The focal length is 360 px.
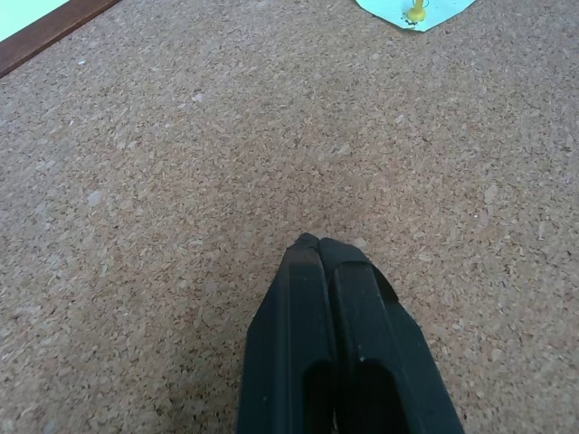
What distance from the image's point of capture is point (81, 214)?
0.379ft

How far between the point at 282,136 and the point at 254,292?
0.192 ft

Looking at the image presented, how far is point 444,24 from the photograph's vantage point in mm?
157

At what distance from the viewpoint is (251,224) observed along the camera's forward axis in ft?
0.37

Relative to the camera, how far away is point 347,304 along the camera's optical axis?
6.7 cm

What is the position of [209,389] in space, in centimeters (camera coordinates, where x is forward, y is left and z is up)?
(9.0, 2.0, -4.3)

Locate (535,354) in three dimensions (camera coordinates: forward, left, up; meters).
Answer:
(0.091, -0.064, -0.035)

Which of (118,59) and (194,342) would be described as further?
(118,59)

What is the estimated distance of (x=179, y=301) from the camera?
10.1cm

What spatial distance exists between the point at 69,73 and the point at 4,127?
0.113 ft

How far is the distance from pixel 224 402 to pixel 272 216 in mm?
54

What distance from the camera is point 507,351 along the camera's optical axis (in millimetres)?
92

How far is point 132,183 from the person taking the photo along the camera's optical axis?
12.1 cm

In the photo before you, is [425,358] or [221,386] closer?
[425,358]

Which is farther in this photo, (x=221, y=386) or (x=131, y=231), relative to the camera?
(x=131, y=231)

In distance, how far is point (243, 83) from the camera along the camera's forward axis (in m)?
0.14
